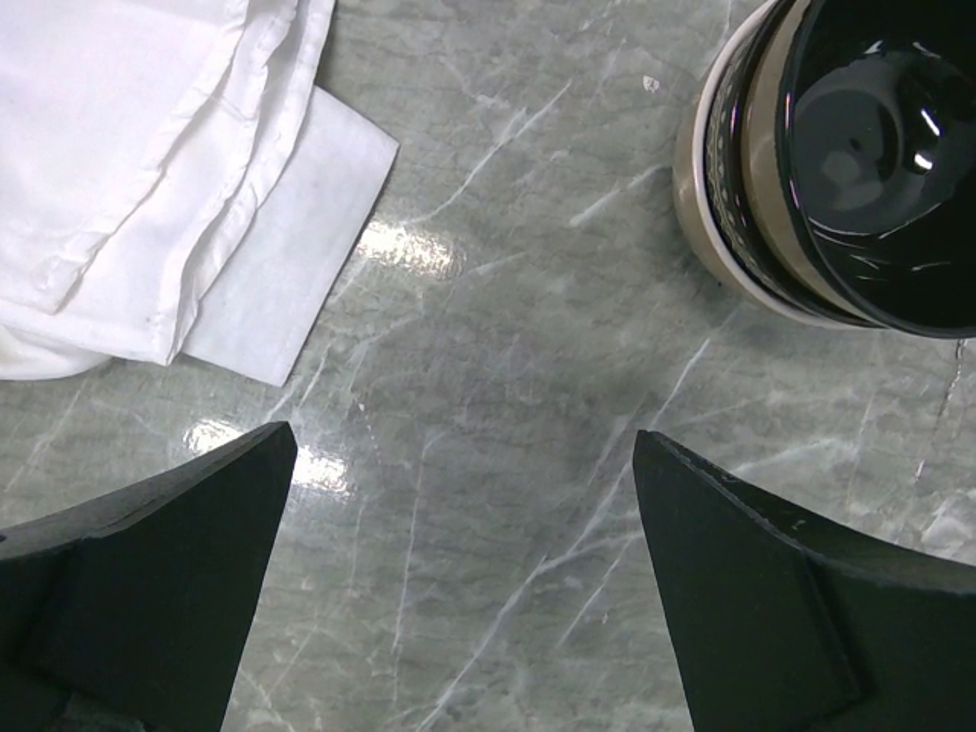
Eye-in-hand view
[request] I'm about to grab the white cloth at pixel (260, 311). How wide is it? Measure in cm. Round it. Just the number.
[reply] 4
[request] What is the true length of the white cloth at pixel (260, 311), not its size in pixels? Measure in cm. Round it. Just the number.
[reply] 11
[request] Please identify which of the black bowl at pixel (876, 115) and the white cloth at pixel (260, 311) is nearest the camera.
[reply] black bowl
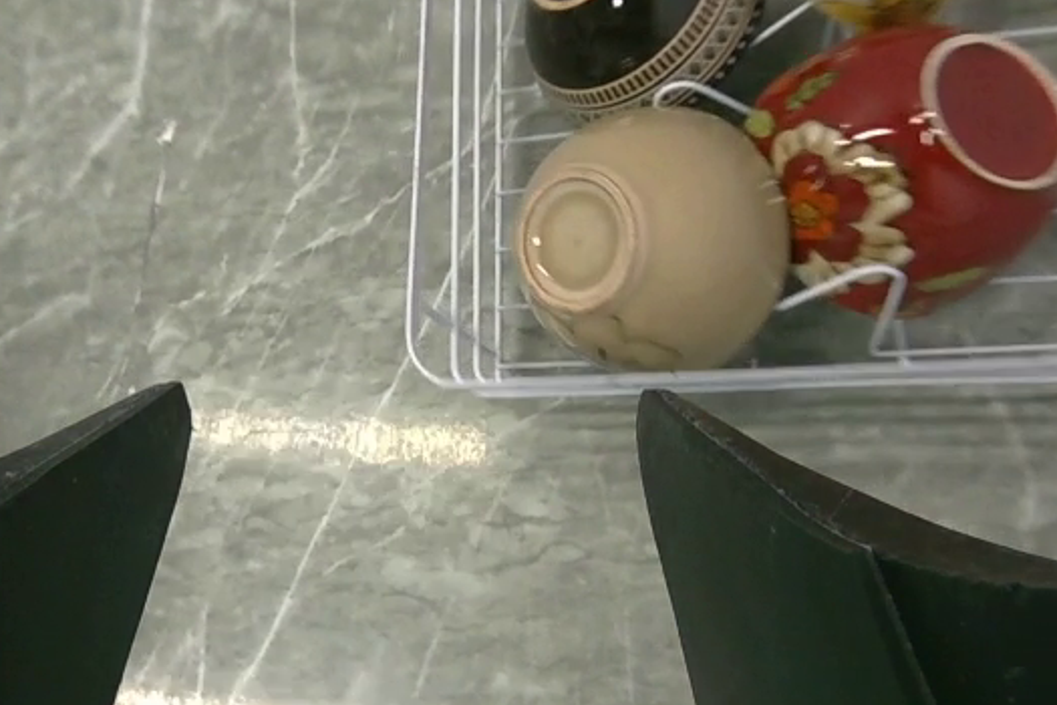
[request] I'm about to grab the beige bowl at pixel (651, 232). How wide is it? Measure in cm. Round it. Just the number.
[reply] 10
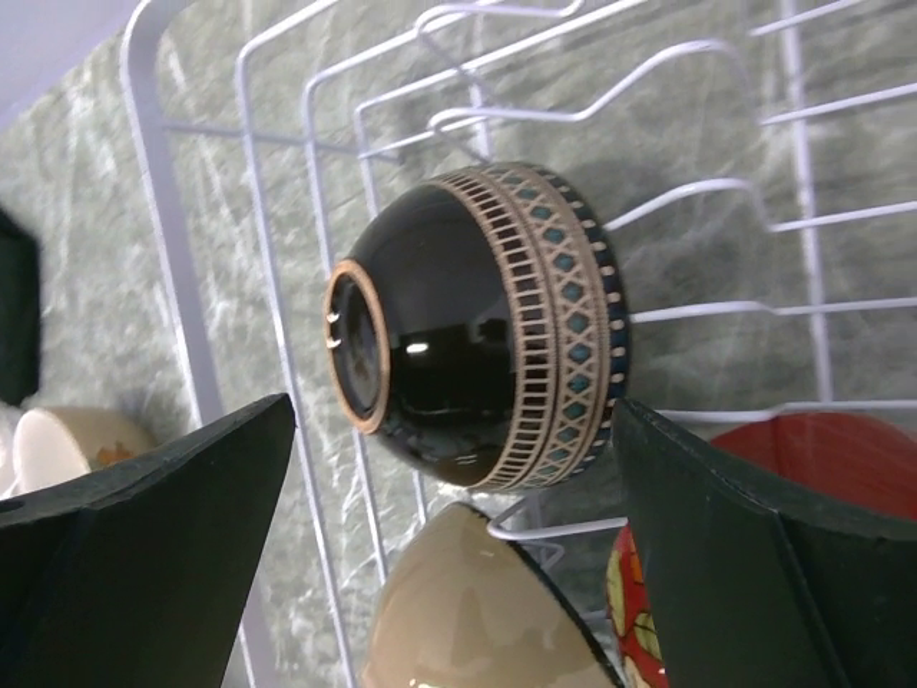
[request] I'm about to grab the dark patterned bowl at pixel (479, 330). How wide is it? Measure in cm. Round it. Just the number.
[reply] 9
